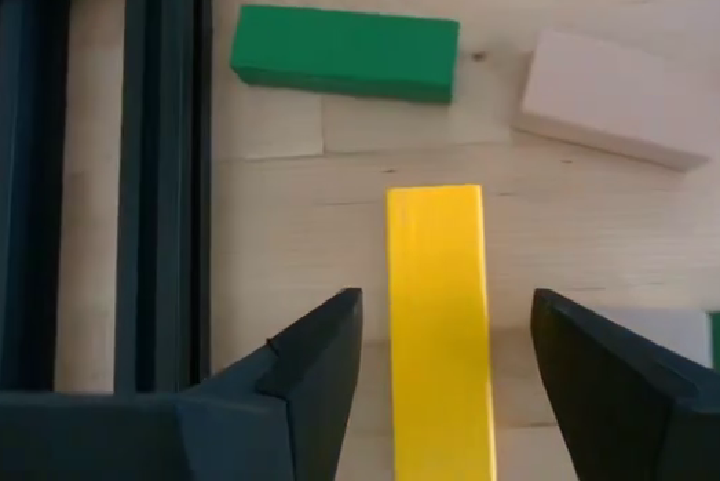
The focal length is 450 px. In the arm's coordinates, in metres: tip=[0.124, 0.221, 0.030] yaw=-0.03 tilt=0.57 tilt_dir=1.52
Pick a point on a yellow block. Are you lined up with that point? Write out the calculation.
Yellow block: pixel (438, 316)
Where the gripper would land: (435, 319)
Gap right in the picture: about 0.001 m
Gap up in the picture: about 0.001 m
Picture right, in the arm's axes = (cos(yaw), sin(yaw)) = (cos(-0.03), sin(-0.03)) = (1.000, -0.030)
Picture up, in the arm's axes = (-sin(yaw), cos(yaw)) = (0.030, 1.000)
Move = gap right * picture right + gap up * picture up = 0.001 * (1.000, -0.030) + 0.001 * (0.030, 1.000) = (0.001, 0.001) m
New position = tip + move = (0.124, 0.221) + (0.001, 0.001) = (0.125, 0.222) m
Length of the move = sqrt(0.001^2 + 0.001^2) = 0.001 m
Lined up (within 0.02 m)? 0.001 < 0.02, so yes
